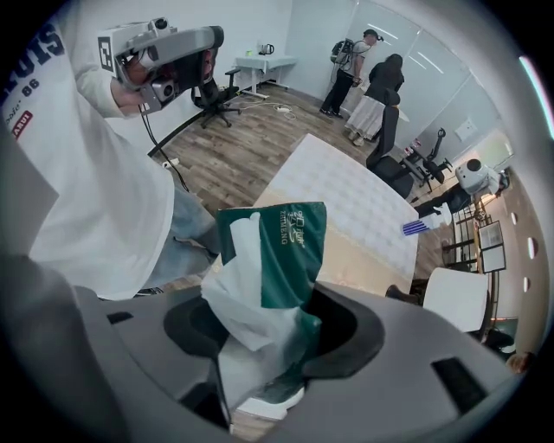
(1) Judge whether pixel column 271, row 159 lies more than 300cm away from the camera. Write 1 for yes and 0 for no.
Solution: 0
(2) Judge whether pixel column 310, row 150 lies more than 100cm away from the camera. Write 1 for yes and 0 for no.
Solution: 0
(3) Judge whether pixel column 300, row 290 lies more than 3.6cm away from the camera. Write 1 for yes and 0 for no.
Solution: 1
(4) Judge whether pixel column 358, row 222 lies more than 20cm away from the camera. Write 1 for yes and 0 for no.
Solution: 1
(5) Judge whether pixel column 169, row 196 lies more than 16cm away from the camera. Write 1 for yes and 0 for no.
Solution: 1
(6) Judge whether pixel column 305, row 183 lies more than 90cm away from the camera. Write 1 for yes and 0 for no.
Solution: 0
